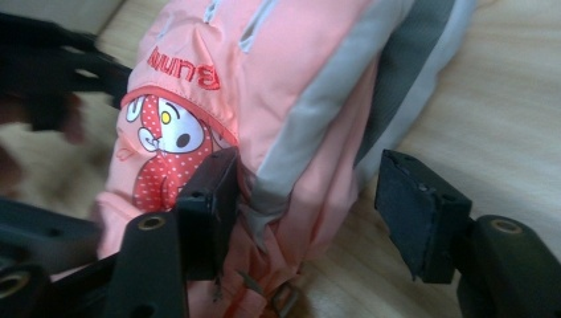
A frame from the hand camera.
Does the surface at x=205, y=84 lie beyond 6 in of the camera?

no

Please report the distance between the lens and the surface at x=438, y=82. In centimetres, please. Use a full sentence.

The distance between the lens and the surface at x=438, y=82 is 13.0 cm.

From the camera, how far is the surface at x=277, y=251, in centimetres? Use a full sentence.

From where the picture was taken, the surface at x=277, y=251 is about 8.9 cm away.

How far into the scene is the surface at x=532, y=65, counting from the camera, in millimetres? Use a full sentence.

Looking through the camera, the surface at x=532, y=65 is about 118 mm away.

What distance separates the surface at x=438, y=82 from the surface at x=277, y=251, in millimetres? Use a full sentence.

Measured point to point, the surface at x=438, y=82 and the surface at x=277, y=251 are 104 mm apart.

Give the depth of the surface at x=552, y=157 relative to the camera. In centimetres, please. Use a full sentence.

In this image, the depth of the surface at x=552, y=157 is roughly 10.5 cm.

